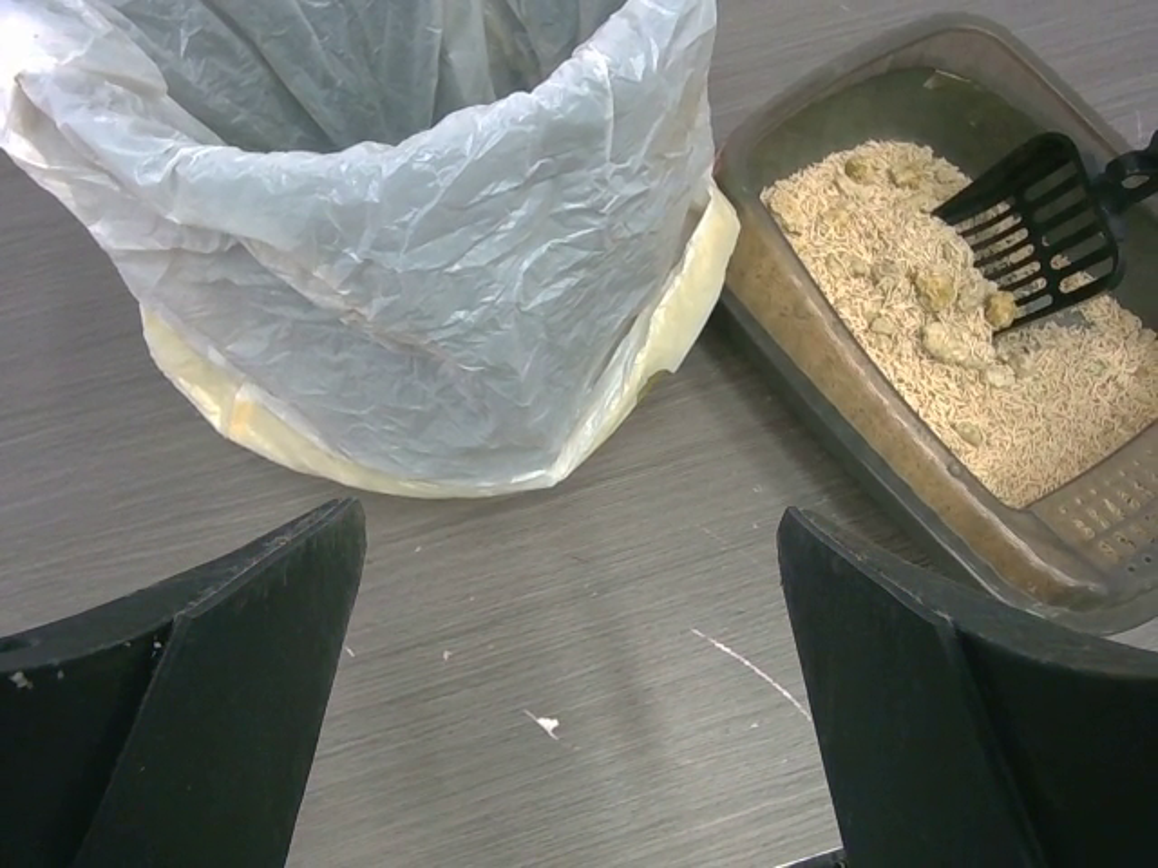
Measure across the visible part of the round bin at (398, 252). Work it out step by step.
Actual size ≈ 26.9 cm
Edges: (102, 248), (730, 248)
Apparent size = 730 - 102 = 628 px
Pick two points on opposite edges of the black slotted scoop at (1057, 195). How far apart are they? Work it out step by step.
Actual size ≈ 9.7 cm
Edges: (1028, 142), (1108, 288)
Apparent size = √((1108 - 1028)² + (288 - 142)²) = 166 px
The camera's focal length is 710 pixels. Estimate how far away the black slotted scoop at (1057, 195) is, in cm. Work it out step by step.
Depth = focal length × actual size / apparent size = 710 × 9.7 / 166 = 41.5 cm
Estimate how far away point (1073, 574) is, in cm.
32.9
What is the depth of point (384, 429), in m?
0.308
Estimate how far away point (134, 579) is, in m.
0.426
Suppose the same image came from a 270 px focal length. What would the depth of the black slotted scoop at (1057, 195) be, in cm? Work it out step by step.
Depth = focal length × actual size / apparent size = 270 × 9.7 / 166 = 15.8 cm
